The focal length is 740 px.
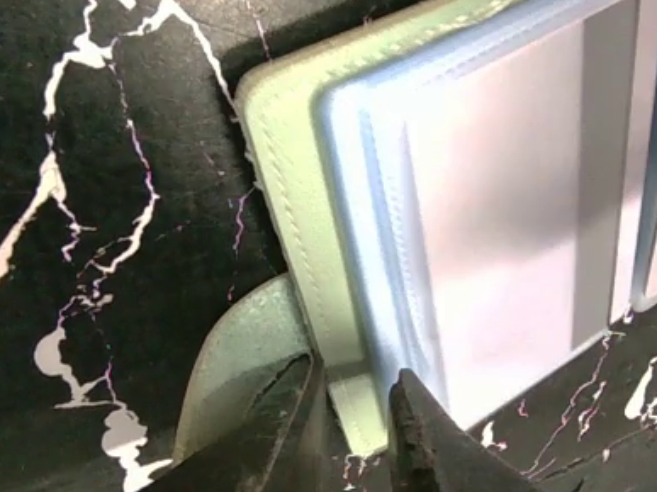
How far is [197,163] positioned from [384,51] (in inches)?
1.30

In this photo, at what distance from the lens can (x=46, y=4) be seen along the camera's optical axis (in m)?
0.093

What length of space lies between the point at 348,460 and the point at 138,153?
101 millimetres

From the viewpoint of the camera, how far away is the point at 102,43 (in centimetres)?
9.8

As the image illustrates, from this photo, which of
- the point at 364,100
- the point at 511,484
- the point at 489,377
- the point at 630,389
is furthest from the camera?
the point at 630,389

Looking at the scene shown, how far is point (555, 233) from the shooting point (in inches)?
5.80

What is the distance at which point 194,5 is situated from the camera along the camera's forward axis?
10.1 centimetres

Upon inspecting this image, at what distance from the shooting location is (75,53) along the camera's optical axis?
0.097m

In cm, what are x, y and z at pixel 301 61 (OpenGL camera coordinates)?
(-0.4, 2.6, -10.6)

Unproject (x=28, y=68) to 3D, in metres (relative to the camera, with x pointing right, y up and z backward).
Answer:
(-0.038, 0.022, -0.096)

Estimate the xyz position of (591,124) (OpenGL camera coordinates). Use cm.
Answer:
(4.9, 2.2, -13.5)

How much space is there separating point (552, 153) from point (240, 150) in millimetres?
58

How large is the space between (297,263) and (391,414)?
3.7 centimetres

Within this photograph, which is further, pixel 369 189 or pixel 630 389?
pixel 630 389

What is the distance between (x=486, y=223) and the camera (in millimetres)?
136

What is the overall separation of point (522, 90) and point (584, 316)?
0.227ft

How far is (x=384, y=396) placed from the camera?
0.153 m

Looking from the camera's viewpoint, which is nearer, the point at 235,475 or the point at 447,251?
the point at 235,475

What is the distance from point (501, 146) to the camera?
0.128 meters

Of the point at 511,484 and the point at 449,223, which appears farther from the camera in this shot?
the point at 449,223

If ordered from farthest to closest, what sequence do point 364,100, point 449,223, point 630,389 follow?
point 630,389 > point 449,223 > point 364,100

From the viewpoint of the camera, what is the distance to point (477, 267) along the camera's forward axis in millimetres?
141

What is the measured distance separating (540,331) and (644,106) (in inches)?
2.13
